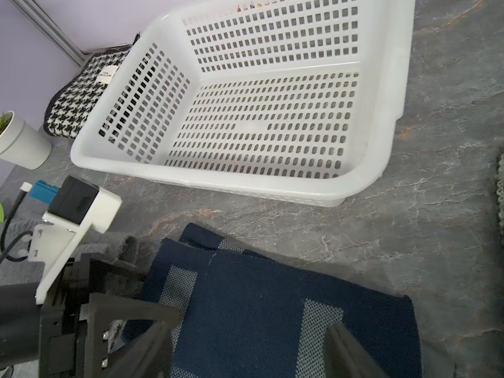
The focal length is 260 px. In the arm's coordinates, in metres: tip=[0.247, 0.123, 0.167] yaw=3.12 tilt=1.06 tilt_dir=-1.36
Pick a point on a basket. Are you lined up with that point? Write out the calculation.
Basket: at (252, 101)
Going straight down, the gripper lands at: (309, 355)
Offset right in the picture ~ -0.047 m
Offset up in the picture ~ 0.296 m
Picture right, in the arm's axes = (cos(yaw), sin(yaw)) = (cos(3.12), sin(3.12)) = (-1.000, 0.022)
Picture up, in the arm's axes = (-sin(yaw), cos(yaw)) = (-0.022, -1.000)
Move = offset right * picture right + offset up * picture up = -0.047 * (-1.000, 0.022) + 0.296 * (-0.022, -1.000) = (0.040, -0.297) m
Target = tip + move = (0.247, 0.123) + (0.040, -0.297) = (0.287, -0.174) m
Length of the move = sqrt(0.040**2 + (-0.297)**2) = 0.300 m
Lined up (within 0.02 m)? 0.300 >= 0.02, so no
